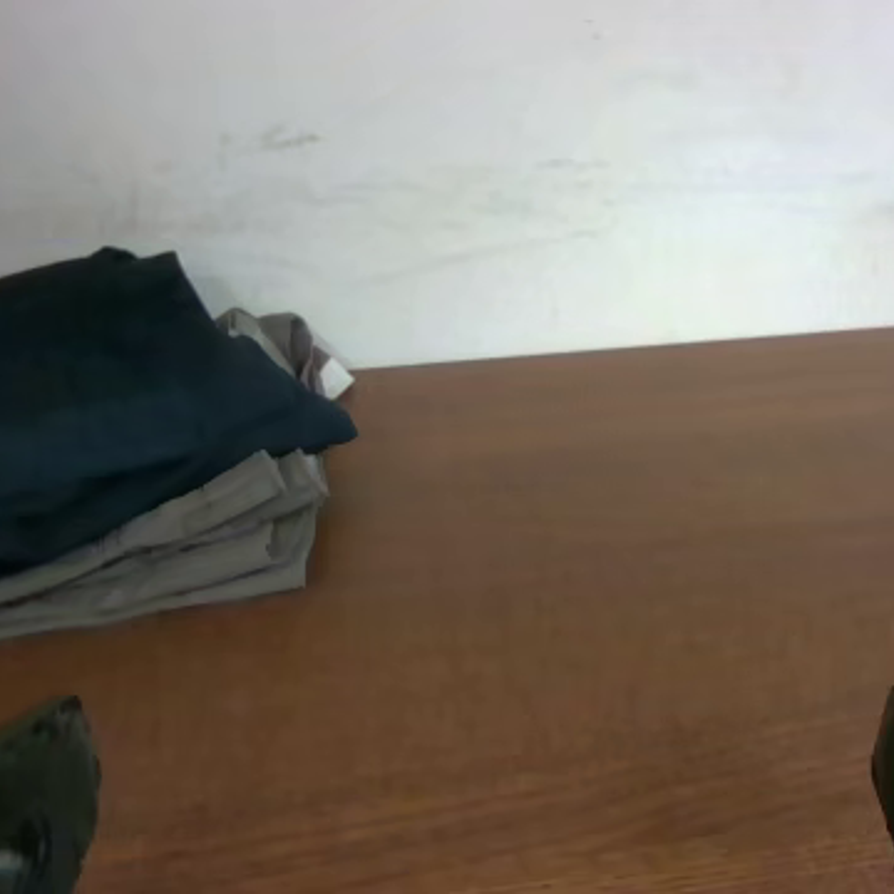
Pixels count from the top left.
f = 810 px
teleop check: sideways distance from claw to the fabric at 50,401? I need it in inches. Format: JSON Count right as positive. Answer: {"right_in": -9.7}
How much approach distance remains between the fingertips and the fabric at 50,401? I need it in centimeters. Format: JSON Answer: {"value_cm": 34.1}
